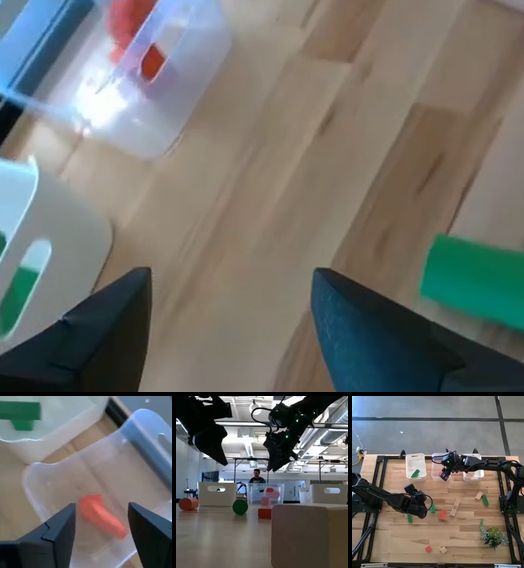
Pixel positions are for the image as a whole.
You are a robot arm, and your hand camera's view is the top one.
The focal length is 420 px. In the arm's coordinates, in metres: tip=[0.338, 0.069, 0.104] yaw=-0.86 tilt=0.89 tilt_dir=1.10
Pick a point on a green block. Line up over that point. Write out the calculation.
Green block: pixel (515, 284)
Where the gripper would land: (325, 349)
Error right in the picture ≈ 0.080 m
Error up in the picture ≈ 0.016 m
Picture right, in the arm's axes = (cos(yaw), sin(yaw)) = (cos(-0.86), sin(-0.86)) = (0.652, -0.758)
Picture up, in the arm's axes = (-sin(yaw), cos(yaw)) = (0.758, 0.652)
Move = error right × picture right + error up × picture up = 0.080 × (0.652, -0.758) + 0.016 × (0.758, 0.652) = (0.064, -0.050) m
Goal = tip + move = (0.338, 0.069) + (0.064, -0.050) = (0.402, 0.019) m
Distance to move = √(0.064² + (-0.050)²) = 0.081 m
Lined up to begin with (within 0.02 m)? 0.081 ≥ 0.02, so no
